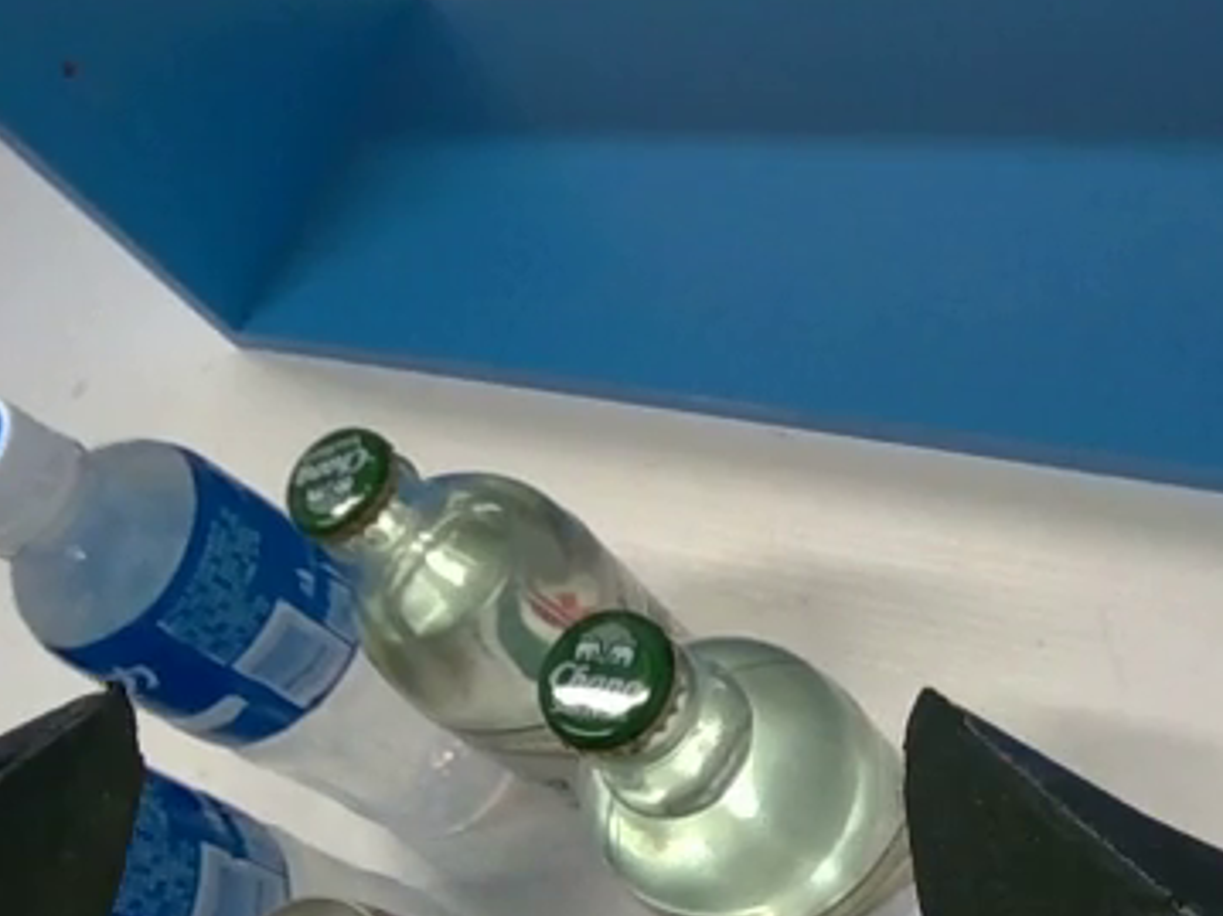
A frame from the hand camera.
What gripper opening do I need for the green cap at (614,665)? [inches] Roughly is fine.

~1 in

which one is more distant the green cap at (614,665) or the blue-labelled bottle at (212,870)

the blue-labelled bottle

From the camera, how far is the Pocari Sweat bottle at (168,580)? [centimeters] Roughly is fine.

~32 cm

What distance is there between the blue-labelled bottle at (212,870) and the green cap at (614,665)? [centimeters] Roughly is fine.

~13 cm

